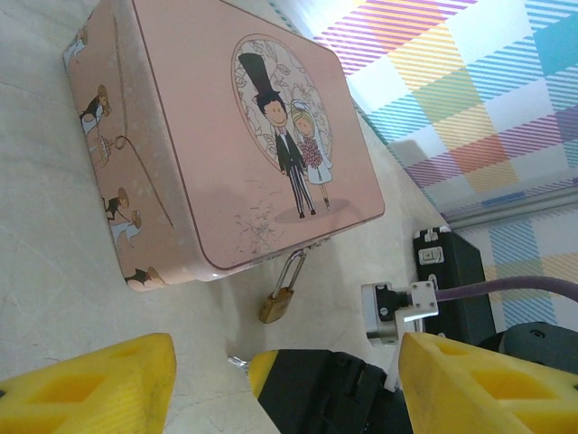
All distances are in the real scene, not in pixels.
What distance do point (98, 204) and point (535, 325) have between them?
26.6 cm

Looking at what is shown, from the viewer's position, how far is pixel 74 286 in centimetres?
20.5

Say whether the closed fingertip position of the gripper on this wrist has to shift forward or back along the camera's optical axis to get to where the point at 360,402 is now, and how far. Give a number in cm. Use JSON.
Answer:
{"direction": "forward", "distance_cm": 10.9}

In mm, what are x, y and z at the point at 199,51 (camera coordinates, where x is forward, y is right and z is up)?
(209, -50, 99)

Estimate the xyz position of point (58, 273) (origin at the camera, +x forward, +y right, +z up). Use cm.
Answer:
(20.0, -12.9, -3.2)

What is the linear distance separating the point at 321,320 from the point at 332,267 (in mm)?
69

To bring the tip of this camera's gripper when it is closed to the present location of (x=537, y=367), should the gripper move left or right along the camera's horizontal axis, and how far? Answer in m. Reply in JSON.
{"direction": "right", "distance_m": 0.050}

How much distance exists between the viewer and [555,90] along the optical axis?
558mm

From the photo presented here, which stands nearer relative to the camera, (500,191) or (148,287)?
(148,287)

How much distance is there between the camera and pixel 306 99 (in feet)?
0.96

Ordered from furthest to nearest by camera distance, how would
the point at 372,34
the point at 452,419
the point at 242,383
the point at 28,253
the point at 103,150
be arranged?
the point at 372,34
the point at 242,383
the point at 103,150
the point at 28,253
the point at 452,419

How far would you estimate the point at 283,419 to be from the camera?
0.723 ft

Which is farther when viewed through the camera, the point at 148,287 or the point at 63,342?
the point at 148,287

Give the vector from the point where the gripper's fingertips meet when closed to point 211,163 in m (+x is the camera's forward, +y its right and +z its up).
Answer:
(0.102, -0.040, 0.065)

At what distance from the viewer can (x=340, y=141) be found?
32.4cm

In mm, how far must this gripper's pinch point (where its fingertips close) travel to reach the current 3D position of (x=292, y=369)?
155

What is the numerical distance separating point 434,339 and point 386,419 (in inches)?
5.86

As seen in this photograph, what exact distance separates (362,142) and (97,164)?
24.5 cm

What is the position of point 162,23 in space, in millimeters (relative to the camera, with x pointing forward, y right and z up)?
(192, -67, 107)

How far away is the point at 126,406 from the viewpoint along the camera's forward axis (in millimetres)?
67

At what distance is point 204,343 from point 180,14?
21.9cm

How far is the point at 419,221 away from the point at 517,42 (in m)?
0.33

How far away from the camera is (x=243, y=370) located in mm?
283

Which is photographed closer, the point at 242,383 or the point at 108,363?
the point at 108,363

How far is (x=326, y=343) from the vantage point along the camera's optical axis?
37.5 cm

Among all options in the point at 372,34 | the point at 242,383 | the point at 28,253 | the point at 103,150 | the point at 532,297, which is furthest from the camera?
the point at 532,297

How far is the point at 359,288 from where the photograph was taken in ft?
1.50
